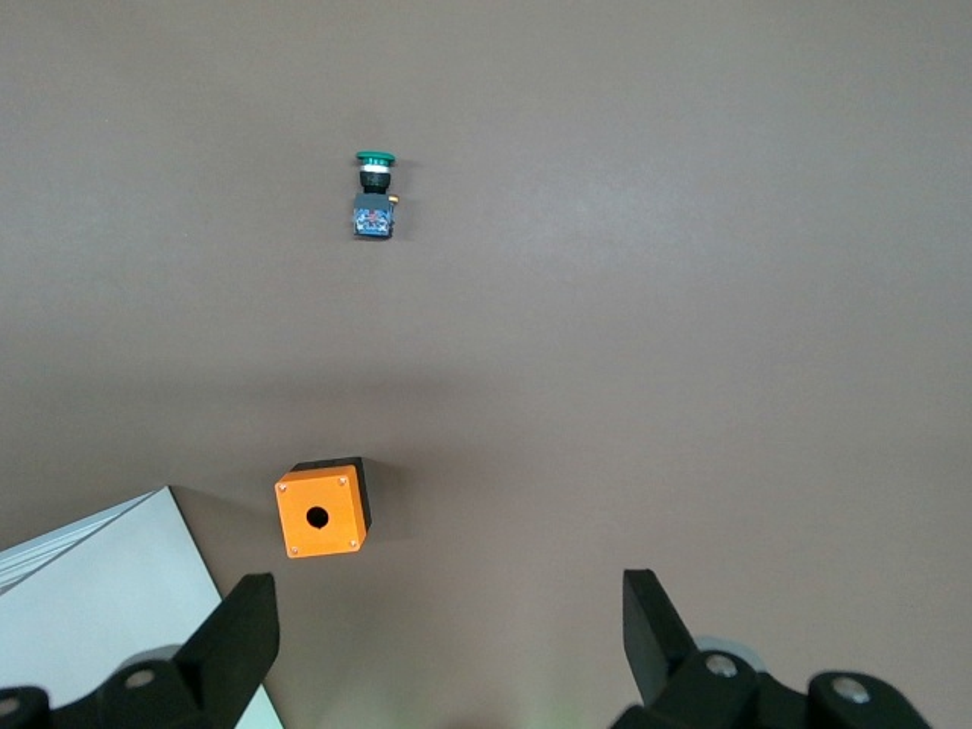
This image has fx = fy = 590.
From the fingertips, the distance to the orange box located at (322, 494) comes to 0.436 m.
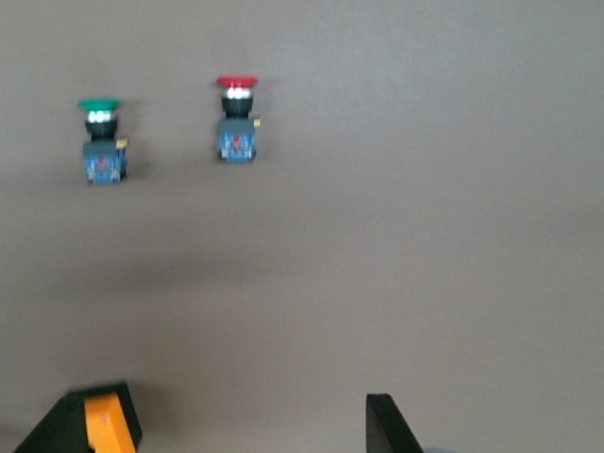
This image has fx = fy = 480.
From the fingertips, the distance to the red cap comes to 0.340 m.
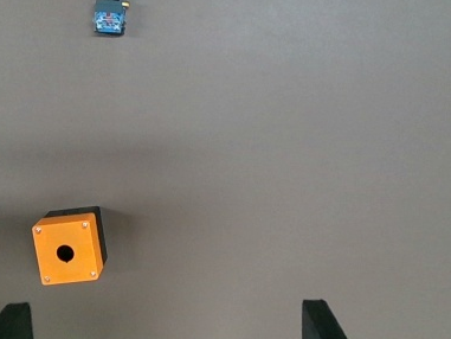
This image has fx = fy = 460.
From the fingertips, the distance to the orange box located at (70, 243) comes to 0.435 m.
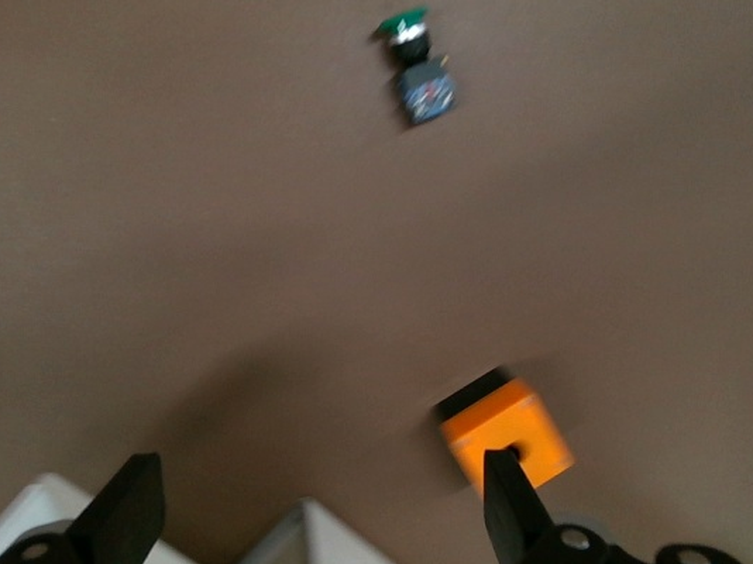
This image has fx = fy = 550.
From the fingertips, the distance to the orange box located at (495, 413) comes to 0.305 m.
